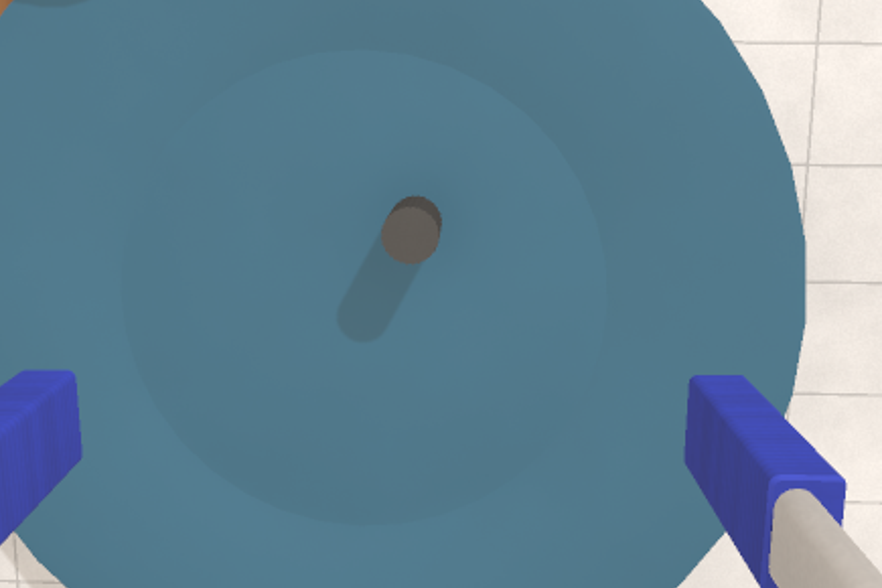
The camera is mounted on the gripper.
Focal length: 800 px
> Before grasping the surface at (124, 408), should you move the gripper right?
No.
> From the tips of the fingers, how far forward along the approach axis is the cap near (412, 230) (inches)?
3.9
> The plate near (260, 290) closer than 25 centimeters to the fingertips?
Yes.
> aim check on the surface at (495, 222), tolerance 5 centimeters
Yes.
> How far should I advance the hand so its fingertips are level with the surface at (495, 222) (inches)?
4.9
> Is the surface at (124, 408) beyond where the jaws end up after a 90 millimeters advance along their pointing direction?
Yes.
